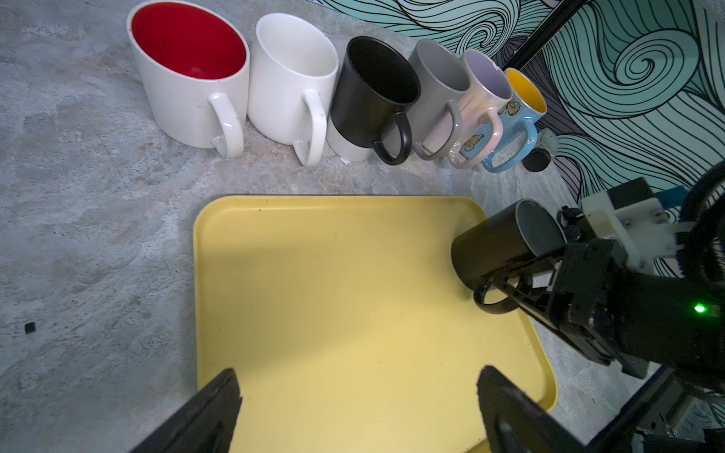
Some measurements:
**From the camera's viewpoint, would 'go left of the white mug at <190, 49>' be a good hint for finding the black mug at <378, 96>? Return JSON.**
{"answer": "no"}

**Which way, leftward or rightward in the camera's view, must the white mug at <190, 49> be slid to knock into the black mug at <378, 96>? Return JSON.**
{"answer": "rightward"}

